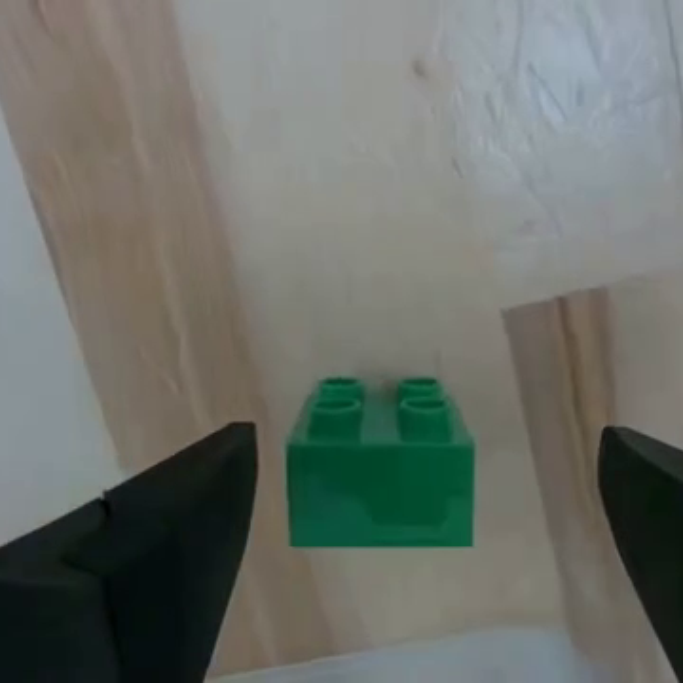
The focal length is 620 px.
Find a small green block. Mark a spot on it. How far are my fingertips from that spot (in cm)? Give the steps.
Where the fingertips would meet: at (431, 449), depth ~ 10.9 cm
Small green block: at (380, 465), depth ~ 10.5 cm
Ahead = object depth - fingertip depth = 10.5 - 10.9 = -0.4 cm
Right of the fingertips ~ -0.9 cm
Down from the fingertips ~ 0.2 cm
Straight-line distance = sqrt(ahead**2 + right**2 + down**2) = sqrt((-0.4)**2 + (-0.9)**2 + 0.2**2) = 1.0 cm
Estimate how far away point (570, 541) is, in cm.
14.2
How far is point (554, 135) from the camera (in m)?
0.125
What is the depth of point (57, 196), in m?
0.128
